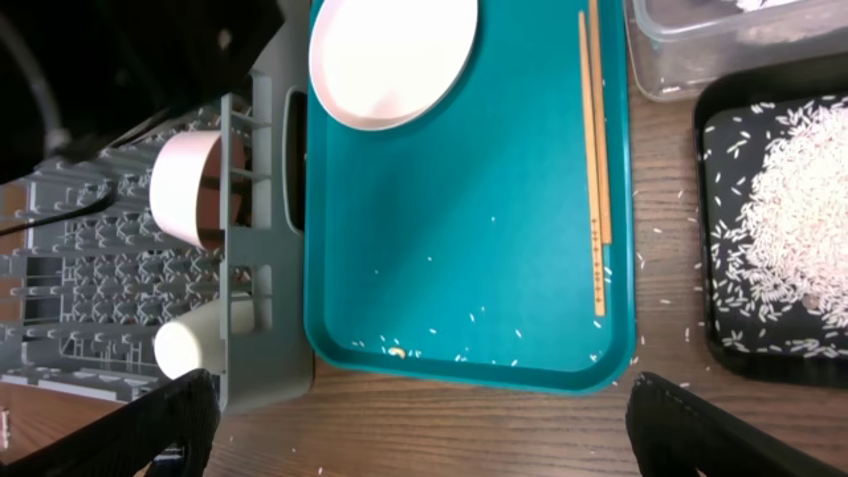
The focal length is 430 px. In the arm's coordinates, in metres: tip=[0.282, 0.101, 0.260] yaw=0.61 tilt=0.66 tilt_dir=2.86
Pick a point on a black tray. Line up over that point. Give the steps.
Black tray: at (808, 78)
Going straight down, the gripper lands at: (571, 303)
Error right in the image ≈ 0.144 m
Error up in the image ≈ 0.145 m
Image right, in the arm's axes = (cos(yaw), sin(yaw)) = (cos(0.61), sin(0.61)) = (0.820, 0.573)
Image up, in the arm's axes = (-sin(yaw), cos(yaw)) = (-0.573, 0.820)
Move = error right × image right + error up × image up = 0.144 × (0.820, 0.573) + 0.145 × (-0.573, 0.820) = (0.035, 0.201) m
New position = tip + move = (0.282, 0.101) + (0.035, 0.201) = (0.317, 0.302) m
Distance to move = √(0.035² + 0.201²) = 0.204 m
Lined up before moving (within 0.02 m)? 0.204 ≥ 0.02, so no
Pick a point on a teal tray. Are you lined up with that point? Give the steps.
Teal tray: at (448, 196)
Going straight down, the gripper lands at: (571, 303)
Error right in the image ≈ -0.104 m
Error up in the image ≈ 0.090 m
Image right, in the arm's axes = (cos(yaw), sin(yaw)) = (cos(0.61), sin(0.61)) = (0.820, 0.573)
Image up, in the arm's axes = (-sin(yaw), cos(yaw)) = (-0.573, 0.820)
Move = error right × image right + error up × image up = -0.104 × (0.820, 0.573) + 0.090 × (-0.573, 0.820) = (-0.137, 0.014) m
New position = tip + move = (0.282, 0.101) + (-0.137, 0.014) = (0.145, 0.115) m
Distance to move = √((-0.137)² + 0.014²) = 0.138 m
Lined up (within 0.02 m)? 0.138 ≥ 0.02, so no
